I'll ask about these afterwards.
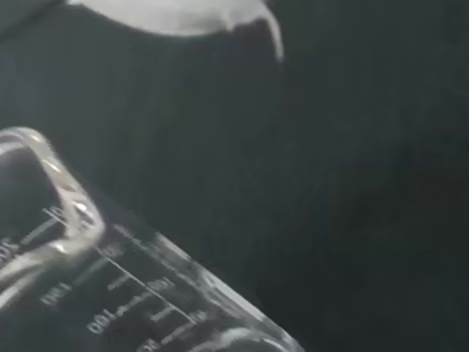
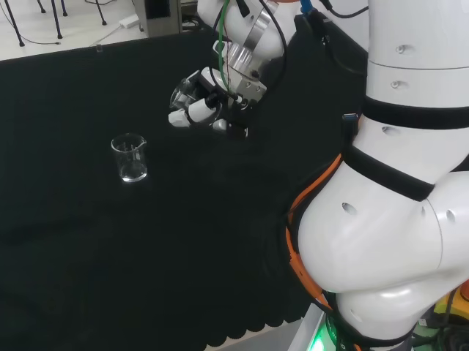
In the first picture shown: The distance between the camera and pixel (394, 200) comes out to 10.9 inches.
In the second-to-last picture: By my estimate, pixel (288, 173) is 12.7 inches from the camera.
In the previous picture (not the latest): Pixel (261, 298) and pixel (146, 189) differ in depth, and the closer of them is pixel (261, 298).
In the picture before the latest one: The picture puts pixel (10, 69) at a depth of 22.1 inches.
